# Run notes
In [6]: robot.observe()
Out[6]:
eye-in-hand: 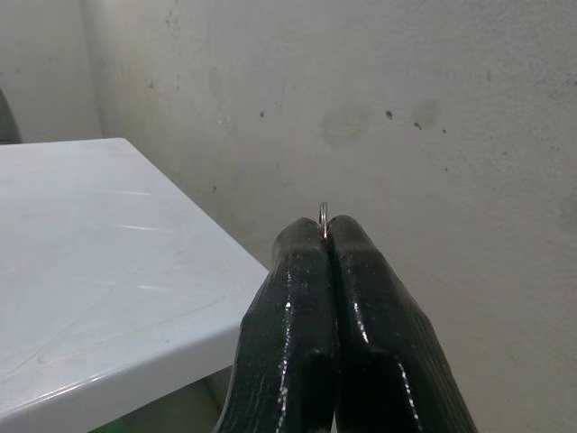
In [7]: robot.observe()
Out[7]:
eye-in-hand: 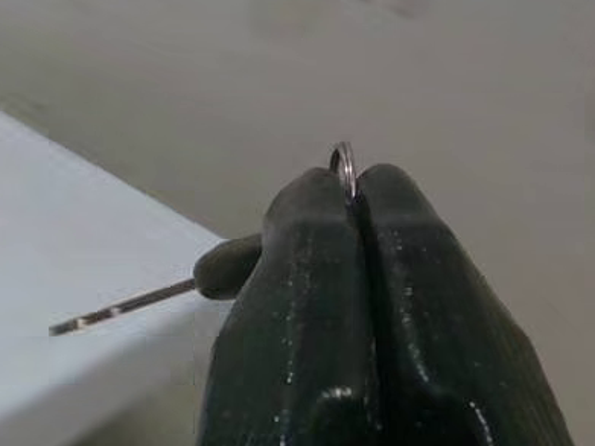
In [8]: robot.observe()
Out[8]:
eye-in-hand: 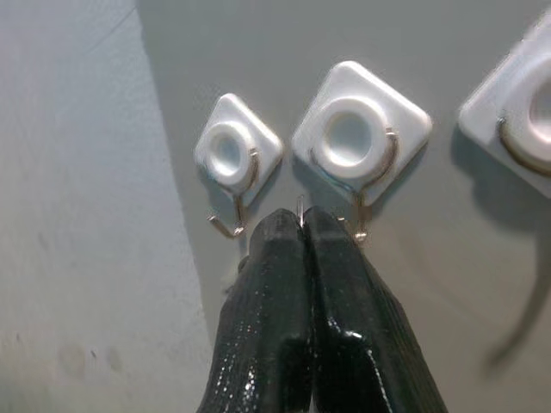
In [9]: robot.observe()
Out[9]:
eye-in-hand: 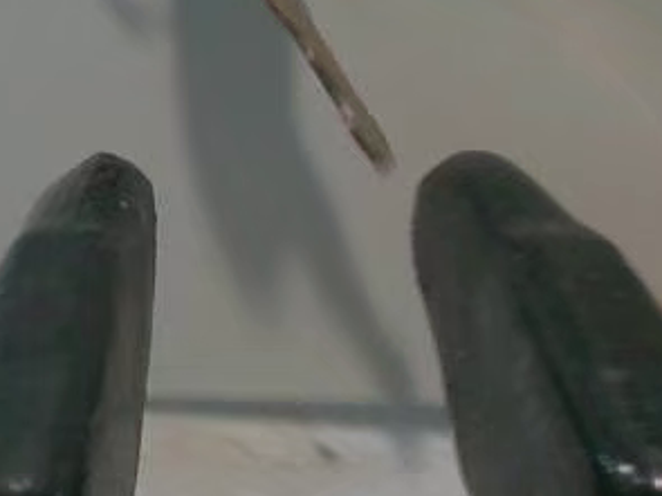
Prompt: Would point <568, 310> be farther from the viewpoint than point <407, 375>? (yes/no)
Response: no

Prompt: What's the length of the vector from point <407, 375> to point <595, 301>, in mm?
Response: 112 mm

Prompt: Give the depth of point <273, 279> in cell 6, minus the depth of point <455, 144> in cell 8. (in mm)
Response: -42 mm

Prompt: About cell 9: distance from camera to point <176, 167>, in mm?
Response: 178 mm

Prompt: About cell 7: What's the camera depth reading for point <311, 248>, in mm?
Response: 71 mm

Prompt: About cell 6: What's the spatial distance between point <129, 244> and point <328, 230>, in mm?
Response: 374 mm

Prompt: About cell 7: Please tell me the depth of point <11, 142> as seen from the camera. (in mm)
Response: 513 mm

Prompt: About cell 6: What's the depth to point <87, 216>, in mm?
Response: 477 mm

